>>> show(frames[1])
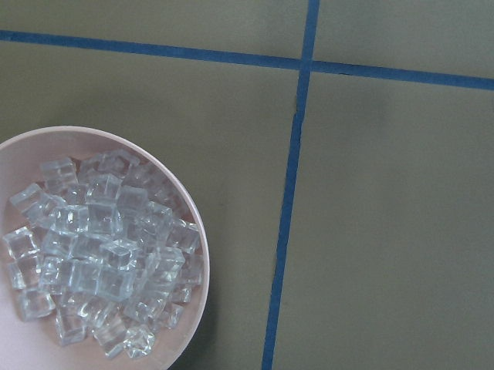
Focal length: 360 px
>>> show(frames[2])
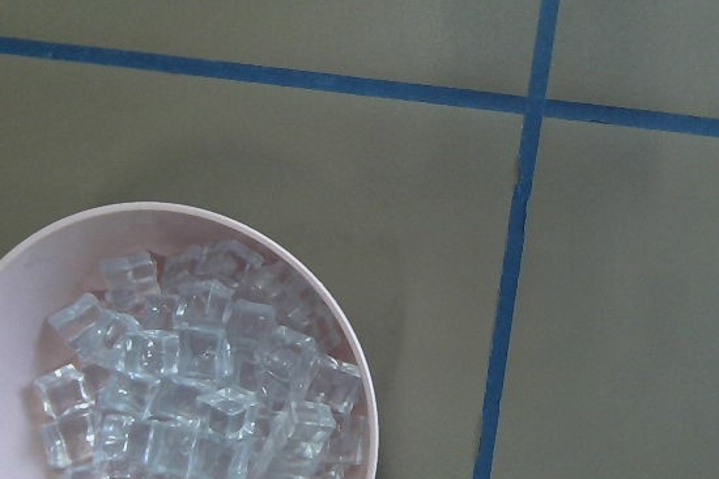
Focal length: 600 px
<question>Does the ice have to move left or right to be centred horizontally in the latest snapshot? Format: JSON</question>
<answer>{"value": "right"}</answer>
